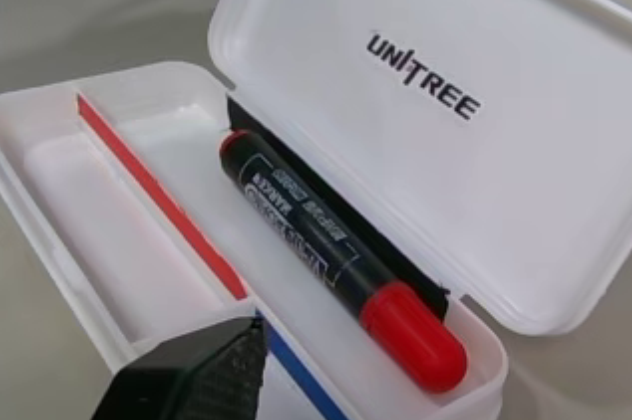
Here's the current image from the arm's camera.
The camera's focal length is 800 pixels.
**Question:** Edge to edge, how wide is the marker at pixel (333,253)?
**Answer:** 15 mm

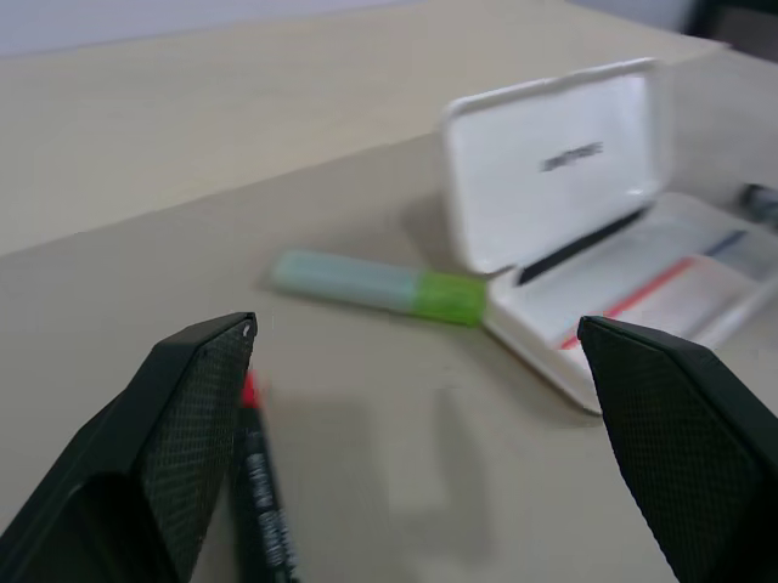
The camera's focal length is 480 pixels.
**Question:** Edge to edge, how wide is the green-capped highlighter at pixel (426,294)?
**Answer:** 23 mm

